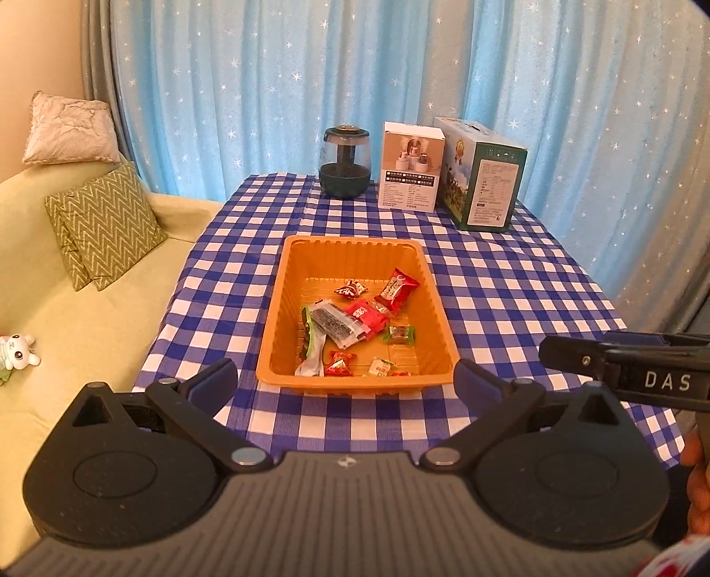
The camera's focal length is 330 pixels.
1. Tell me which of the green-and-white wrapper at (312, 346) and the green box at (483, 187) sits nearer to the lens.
green-and-white wrapper
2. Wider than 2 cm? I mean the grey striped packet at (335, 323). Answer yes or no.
Yes.
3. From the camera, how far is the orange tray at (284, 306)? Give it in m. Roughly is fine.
0.41
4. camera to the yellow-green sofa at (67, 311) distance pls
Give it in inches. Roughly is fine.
33
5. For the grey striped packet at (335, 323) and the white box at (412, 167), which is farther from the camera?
white box
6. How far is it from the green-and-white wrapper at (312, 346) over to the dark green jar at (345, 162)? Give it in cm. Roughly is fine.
51
